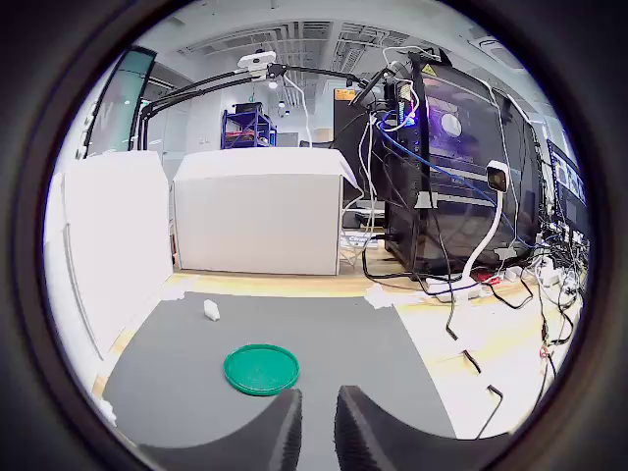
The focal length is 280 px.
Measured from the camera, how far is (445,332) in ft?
1.092

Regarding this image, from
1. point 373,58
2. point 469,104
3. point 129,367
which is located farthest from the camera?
point 373,58

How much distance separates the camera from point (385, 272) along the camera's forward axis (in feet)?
1.845

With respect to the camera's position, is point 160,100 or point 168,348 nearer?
point 168,348

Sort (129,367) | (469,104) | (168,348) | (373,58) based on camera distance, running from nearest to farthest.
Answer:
(129,367) < (168,348) < (469,104) < (373,58)

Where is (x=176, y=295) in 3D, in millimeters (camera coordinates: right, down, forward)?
(-252, 94, 426)

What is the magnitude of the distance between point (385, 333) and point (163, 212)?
457mm

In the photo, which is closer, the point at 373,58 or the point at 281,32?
the point at 281,32

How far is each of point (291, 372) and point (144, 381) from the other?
18.8 centimetres

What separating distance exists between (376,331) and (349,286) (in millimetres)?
149

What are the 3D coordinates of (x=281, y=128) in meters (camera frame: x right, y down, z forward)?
(-0.688, -2.223, 4.908)

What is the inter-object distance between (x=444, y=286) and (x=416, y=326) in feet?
0.444

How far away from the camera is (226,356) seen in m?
0.289

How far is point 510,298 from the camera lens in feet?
1.289

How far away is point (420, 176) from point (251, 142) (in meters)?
4.229

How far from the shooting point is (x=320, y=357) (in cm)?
30.1

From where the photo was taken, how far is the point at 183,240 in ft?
1.709

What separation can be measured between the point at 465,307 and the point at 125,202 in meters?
0.591

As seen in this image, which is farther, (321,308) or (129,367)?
(321,308)

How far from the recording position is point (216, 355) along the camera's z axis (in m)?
0.287

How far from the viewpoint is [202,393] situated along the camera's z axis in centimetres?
21.7

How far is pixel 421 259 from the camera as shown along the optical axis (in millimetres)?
508

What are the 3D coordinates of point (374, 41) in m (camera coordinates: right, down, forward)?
(0.824, -2.904, 2.655)
